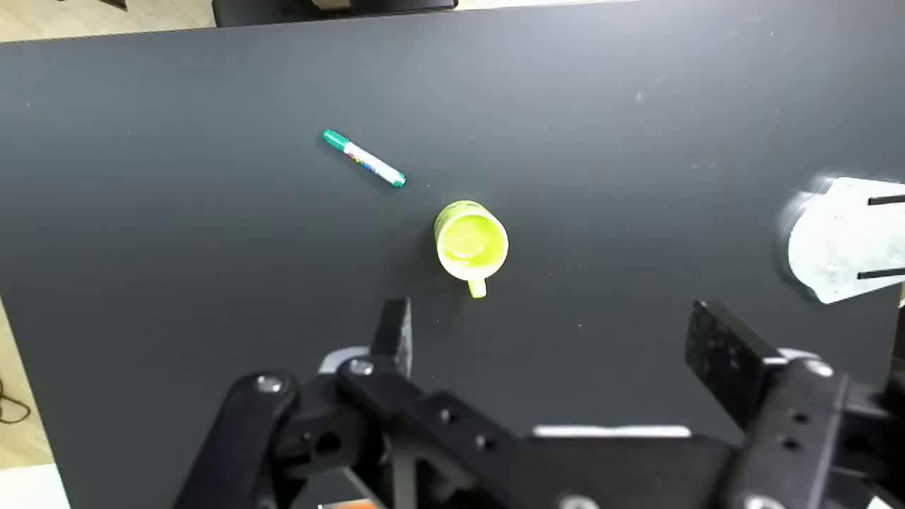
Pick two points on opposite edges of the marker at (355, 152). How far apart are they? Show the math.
Real size ≈ 12.1 cm
Opposite edges: (323, 132), (404, 184)
Size in the image = sqrt((404 - 323)^2 + (184 - 132)^2) = 96 px
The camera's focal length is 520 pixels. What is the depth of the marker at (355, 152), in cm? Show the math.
Depth = focal length * real size / size in the image = 520 * 12.1 / 96 = 65.5 cm
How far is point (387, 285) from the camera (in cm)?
72.8
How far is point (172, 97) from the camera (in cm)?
63.6
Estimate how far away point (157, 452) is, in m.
0.76
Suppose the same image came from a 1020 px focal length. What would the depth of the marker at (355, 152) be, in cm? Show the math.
Depth = focal length * real size / size in the image = 1020 * 12.1 / 96 = 128.6 cm
